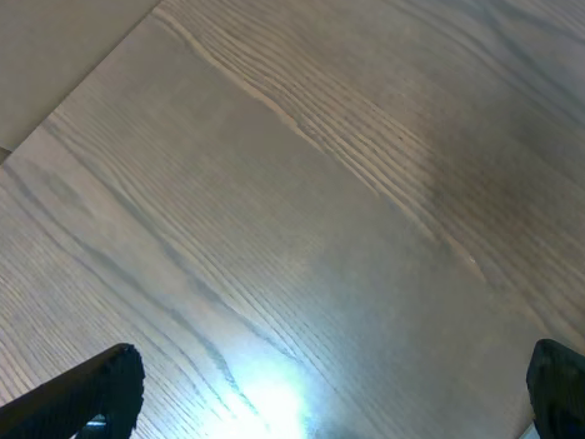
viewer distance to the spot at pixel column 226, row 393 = 409 millimetres
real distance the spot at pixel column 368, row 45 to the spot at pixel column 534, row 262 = 303 millimetres
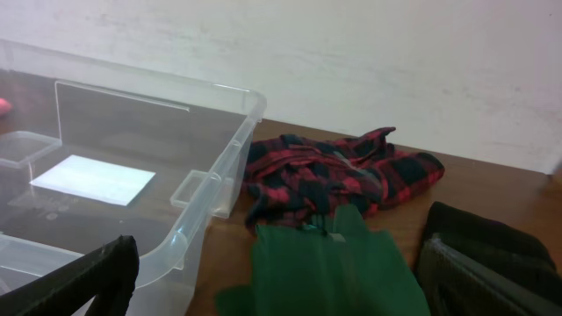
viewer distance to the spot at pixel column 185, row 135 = 382 millimetres
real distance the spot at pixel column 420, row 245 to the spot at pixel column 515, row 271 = 92 millimetres
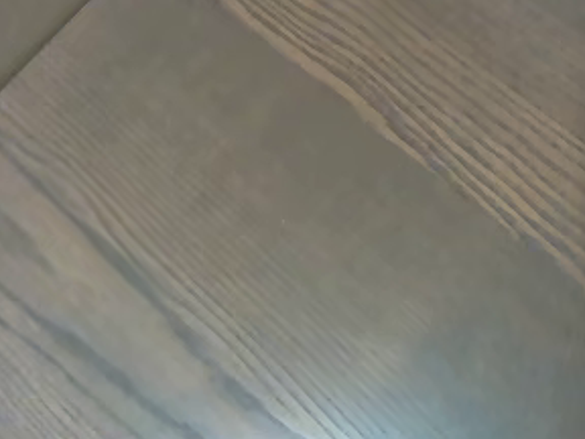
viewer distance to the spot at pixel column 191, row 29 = 529 millimetres
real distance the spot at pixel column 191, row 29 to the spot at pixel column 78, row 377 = 262 millimetres
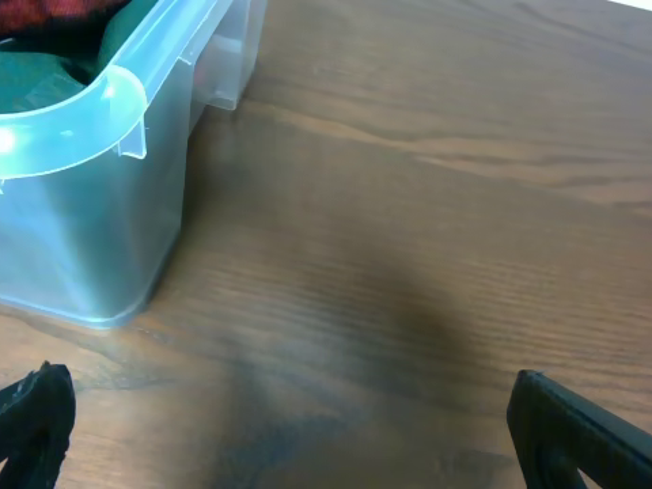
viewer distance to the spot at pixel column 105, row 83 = 97 millimetres
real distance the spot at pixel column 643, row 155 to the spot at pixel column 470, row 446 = 288 millimetres
